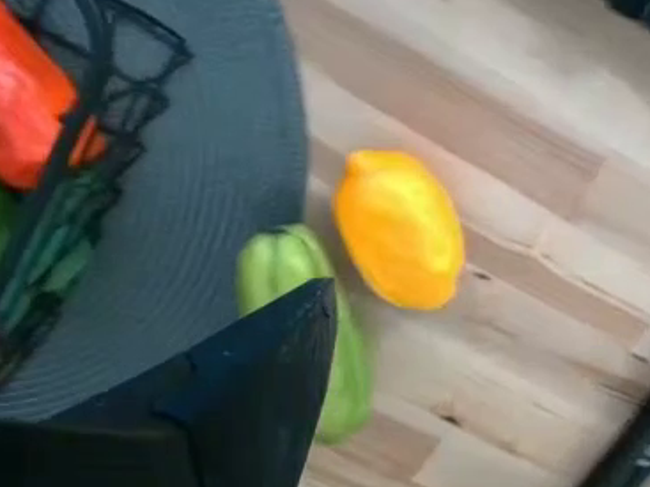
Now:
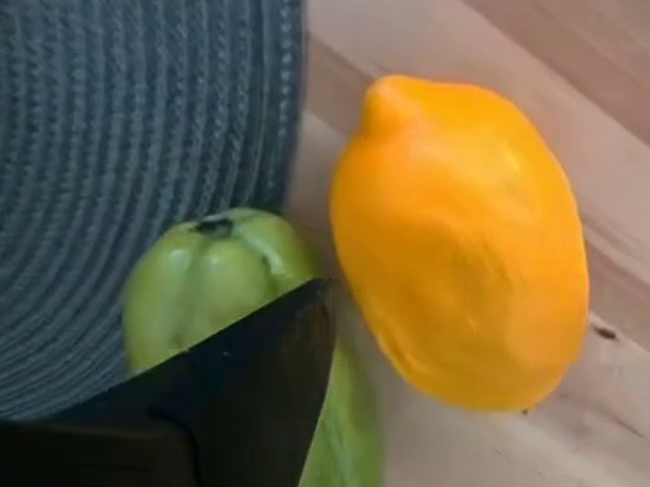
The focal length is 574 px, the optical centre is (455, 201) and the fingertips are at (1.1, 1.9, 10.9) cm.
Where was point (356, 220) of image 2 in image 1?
[350, 215]
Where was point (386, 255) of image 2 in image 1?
[365, 229]
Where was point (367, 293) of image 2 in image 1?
[356, 249]
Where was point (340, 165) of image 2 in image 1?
[339, 190]
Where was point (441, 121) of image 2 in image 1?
[383, 168]
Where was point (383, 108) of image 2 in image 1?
[357, 164]
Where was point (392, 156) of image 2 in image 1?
[362, 185]
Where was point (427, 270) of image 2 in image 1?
[385, 234]
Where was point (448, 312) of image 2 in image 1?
[397, 252]
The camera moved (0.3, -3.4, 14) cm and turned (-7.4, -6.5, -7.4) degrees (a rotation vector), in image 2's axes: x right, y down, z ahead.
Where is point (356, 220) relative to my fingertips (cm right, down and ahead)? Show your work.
Match in image 1: (350, 215)
Lens distortion: small
Without the rotation = (350, 215) rotated by (7.4, 6.5, 7.4) degrees = (420, 132)
Shift in y = 132 − 220 = -88 px
Pixels from centre = 132 − 201 = -69 px
Depth = (focal length × move down − pixels from centre × move ahead) / shift = (574 × (-3.4) − (-69) × 14) / (-88) = (-1951.6 − (-966)) / (-88) = -985.6 / (-88) = 11.2 cm
Right of the camera = (x − centre x) × depth / focal length = (356 − 455) × 11.2 / 574 = -1.9 cm
Down from the camera = (y − centre y) × depth / focal length = (220 − 201) × 11.2 / 574 = 0.4 cm
Offset = (right, down, depth) − fingertips = (-1.9, 0.4, 11.2) − (1.1, 1.9, 10.9) = (-3.0, -1.5, 0.3) cm
Between the fingers? maybe
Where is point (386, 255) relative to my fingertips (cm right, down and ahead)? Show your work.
Match in image 1: (365, 229)
Lens distortion: small
Without the rotation = (365, 229) rotated by (7.4, 6.5, 7.4) degrees = (433, 147)
Shift in y = 147 − 255 = -108 px
Pixels from centre = 147 − 201 = -54 px
Depth = (focal length × move down − pixels from centre × move ahead) / shift = (574 × (-3.4) − (-54) × 14) / (-108) = (-1951.6 − (-756)) / (-108) = -1195.6 / (-108) = 11.1 cm
Right of the camera = (x − centre x) × depth / focal length = (386 − 455) × 11.1 / 574 = -1.3 cm
Down from the camera = (y − centre y) × depth / focal length = (255 − 201) × 11.1 / 574 = 1.0 cm
Offset = (right, down, depth) − fingertips = (-1.3, 1.0, 11.1) − (1.1, 1.9, 10.9) = (-2.4, -0.9, 0.2) cm
Between the fingers? maybe
